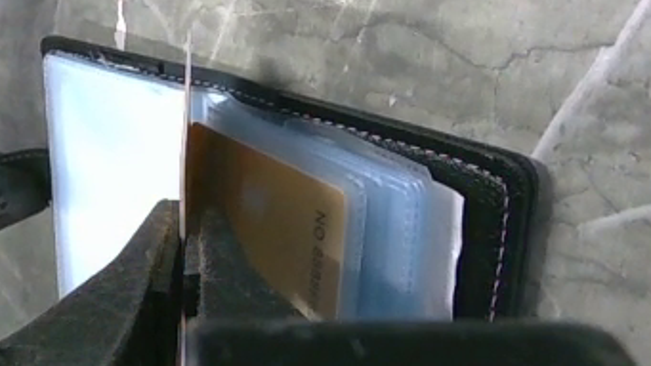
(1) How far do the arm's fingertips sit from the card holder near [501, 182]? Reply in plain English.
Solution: I estimate 57mm.
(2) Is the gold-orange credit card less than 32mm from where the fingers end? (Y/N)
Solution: Y
